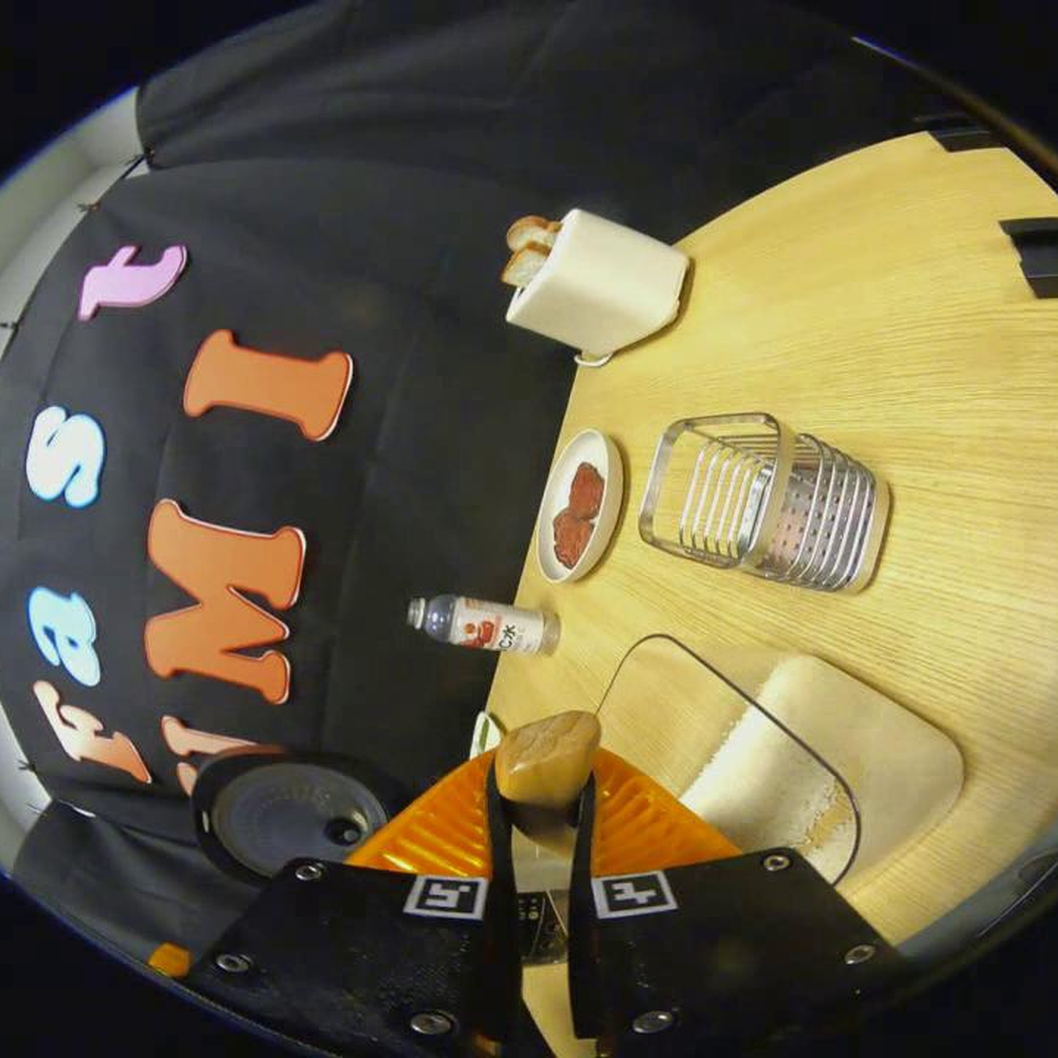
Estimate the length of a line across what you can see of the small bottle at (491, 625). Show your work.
True size ≈ 18.3 cm
Edge pixels: (409, 612), (557, 637)
Size in pixels = √((557 - 409)² + (637 - 612)²) = 150 px
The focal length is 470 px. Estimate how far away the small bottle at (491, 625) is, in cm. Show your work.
Depth = focal length · true size / size in pixels = 470 · 18.3 / 150 = 57.3 cm
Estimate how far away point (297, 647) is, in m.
0.730
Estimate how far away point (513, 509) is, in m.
0.801
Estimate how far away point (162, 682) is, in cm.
65.5
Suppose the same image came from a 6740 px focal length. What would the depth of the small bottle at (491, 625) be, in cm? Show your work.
Depth = focal length · true size / size in pixels = 6740 · 18.3 / 150 = 822.3 cm
